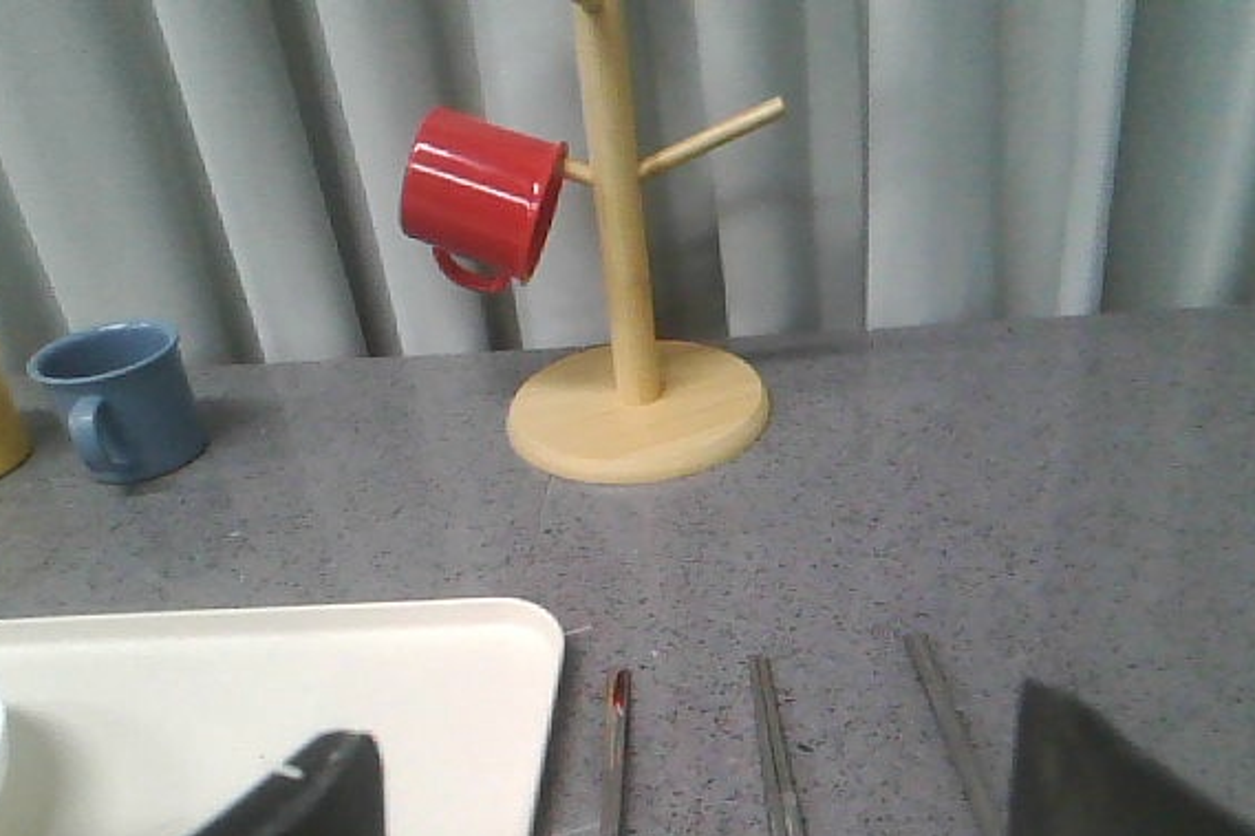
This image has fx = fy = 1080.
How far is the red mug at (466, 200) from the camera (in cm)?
50.7
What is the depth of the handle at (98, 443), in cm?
56.8
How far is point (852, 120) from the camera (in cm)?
63.3
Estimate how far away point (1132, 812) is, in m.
0.090
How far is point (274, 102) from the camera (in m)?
0.636
